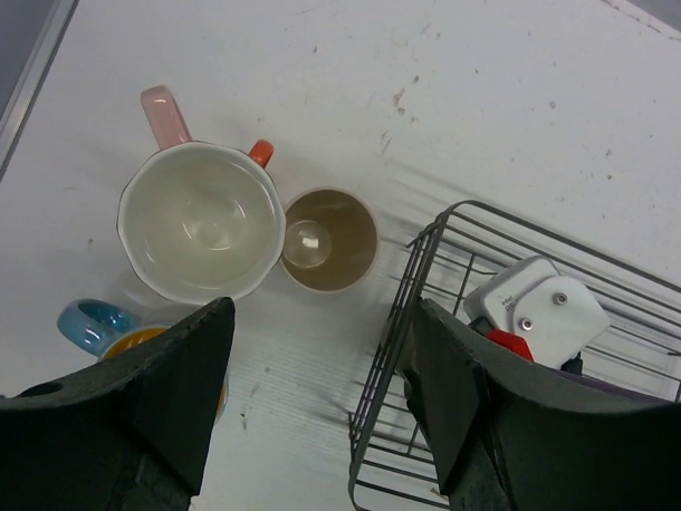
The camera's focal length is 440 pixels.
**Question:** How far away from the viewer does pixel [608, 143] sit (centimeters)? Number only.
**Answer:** 49.7

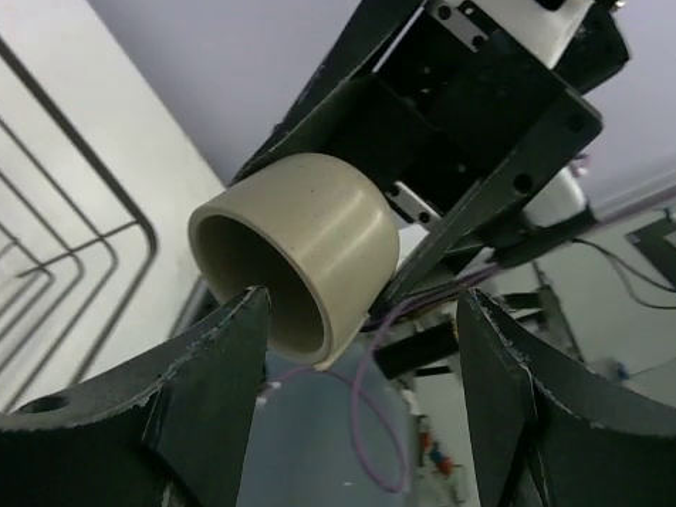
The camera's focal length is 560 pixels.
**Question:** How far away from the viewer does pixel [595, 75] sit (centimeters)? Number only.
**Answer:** 29.3

